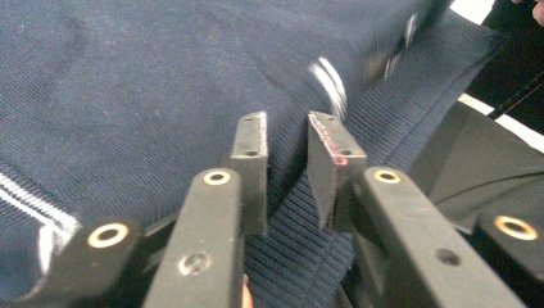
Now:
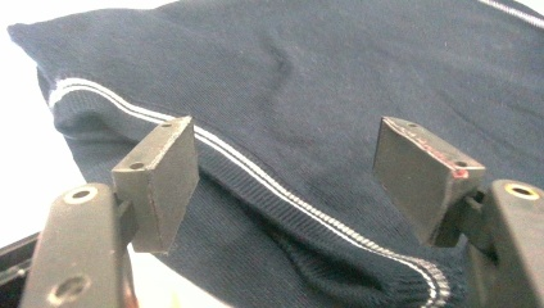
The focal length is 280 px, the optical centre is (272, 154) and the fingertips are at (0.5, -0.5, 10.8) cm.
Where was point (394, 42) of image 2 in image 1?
[227, 5]
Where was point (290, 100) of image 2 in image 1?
[77, 81]
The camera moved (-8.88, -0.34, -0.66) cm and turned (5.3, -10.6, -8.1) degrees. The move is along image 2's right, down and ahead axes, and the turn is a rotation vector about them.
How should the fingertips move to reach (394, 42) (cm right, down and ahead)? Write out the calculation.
Same point in image 1: (227, 5)
Lens distortion: small
Corrected for the turn = (227, 5) rotated by (-5.3, 10.6, 8.1) degrees = (298, 36)
Disparity in x = 298 - 394 = -96 px
Pixels from centre = 298 - 272 = 26 px
Depth = (focal length × move right - pixels from centre × move ahead) / disparity = (280 × (-8.88) - 26 × (-0.66)) / (-96) = (-2486.4 - (-17.16)) / (-96) = -2469.24 / (-96) = 25.7 cm
Right of the camera = (x - centre x) × depth / focal length = (394 - 272) × 25.7 / 280 = 11.2 cm
Down from the camera = (y - centre y) × depth / focal length = (42 - 154) × 25.7 / 280 = -10.3 cm
From the fingertips = (right, down, depth) - fingertips = (11.2, -10.3, 25.7) - (0.5, -0.5, 10.8) = (10.7, -9.8, 14.9) cm
Between the fingers? no
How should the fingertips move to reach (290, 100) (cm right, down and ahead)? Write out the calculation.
Same point in image 1: (77, 81)
Lens distortion: small
Corrected for the turn = (77, 81) rotated by (-5.3, 10.6, 8.1) degrees = (158, 94)
Disparity in x = 158 - 290 = -132 px
Pixels from centre = 158 - 272 = -114 px
Depth = (focal length × move right - pixels from centre × move ahead) / disparity = (280 × (-8.88) - (-114) × (-0.66)) / (-132) = (-2486.4 - 75.24) / (-132) = -2561.64 / (-132) = 19.4 cm
Right of the camera = (x - centre x) × depth / focal length = (290 - 272) × 19.4 / 280 = 1.2 cm
Down from the camera = (y - centre y) × depth / focal length = (100 - 154) × 19.4 / 280 = -3.7 cm
From the fingertips = (right, down, depth) - fingertips = (1.2, -3.7, 19.4) - (0.5, -0.5, 10.8) = (0.7, -3.2, 8.6) cm
Between the fingers? no
